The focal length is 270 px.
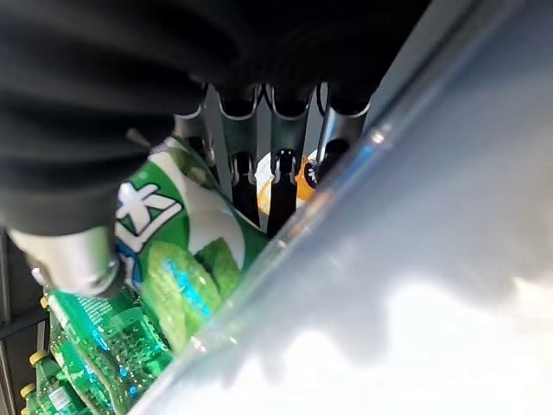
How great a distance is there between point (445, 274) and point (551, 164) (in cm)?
5.8

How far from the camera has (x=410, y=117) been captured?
111 mm

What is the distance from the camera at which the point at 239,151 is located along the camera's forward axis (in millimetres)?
117

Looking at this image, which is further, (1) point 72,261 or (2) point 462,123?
(2) point 462,123

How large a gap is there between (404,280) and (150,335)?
163mm

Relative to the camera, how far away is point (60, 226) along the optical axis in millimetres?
68

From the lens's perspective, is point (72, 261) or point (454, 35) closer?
point (72, 261)

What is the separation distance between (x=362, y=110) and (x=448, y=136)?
4.1 centimetres

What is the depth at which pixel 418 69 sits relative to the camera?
121 mm

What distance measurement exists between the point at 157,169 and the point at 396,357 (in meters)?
0.112

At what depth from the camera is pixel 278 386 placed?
0.366 ft

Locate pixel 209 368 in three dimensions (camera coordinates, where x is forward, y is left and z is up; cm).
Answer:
(11.8, 2.3, -6.4)

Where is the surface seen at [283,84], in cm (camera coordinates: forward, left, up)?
(6.7, -0.5, 3.4)

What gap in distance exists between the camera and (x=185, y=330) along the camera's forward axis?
0.315 ft

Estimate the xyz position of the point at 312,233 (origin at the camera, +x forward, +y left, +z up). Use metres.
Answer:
(0.108, -0.019, -0.005)

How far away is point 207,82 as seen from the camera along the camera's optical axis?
61 millimetres

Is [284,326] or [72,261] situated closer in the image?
[72,261]

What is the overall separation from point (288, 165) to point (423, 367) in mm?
95

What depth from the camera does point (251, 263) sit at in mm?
100

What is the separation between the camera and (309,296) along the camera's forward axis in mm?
107

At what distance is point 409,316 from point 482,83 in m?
0.094
